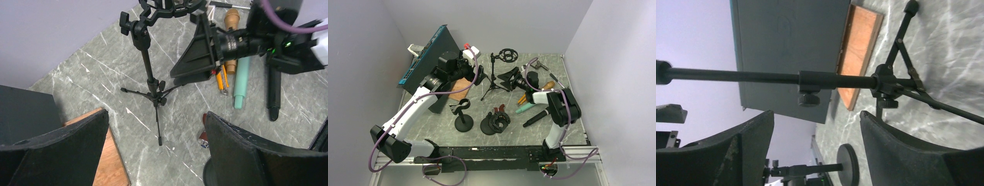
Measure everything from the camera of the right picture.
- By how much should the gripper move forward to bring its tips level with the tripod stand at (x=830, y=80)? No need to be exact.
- About 4 centimetres
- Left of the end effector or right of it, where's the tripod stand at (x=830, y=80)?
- Right
